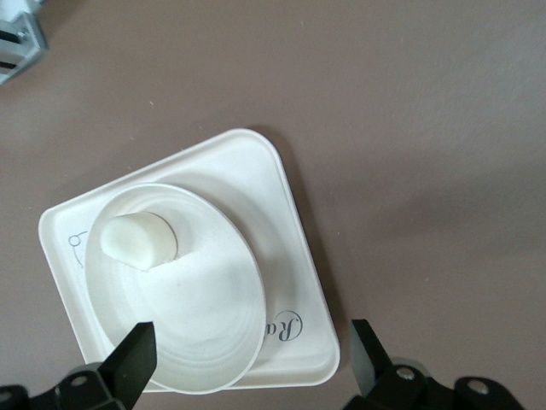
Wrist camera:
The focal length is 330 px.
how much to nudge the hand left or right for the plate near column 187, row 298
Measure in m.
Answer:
left 0.074 m
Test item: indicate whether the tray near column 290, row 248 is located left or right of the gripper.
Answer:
right
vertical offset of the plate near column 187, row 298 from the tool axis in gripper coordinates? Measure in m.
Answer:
down 0.049 m
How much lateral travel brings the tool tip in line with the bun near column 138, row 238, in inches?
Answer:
left 4.3 in
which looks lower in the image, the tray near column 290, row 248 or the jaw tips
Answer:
the jaw tips
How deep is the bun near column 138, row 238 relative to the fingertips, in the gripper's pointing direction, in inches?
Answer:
approx. 5.2 in
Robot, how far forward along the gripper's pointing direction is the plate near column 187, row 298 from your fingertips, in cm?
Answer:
approx. 15.5 cm
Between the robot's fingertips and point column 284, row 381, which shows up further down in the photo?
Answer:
point column 284, row 381
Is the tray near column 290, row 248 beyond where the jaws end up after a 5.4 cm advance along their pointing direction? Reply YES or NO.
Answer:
YES
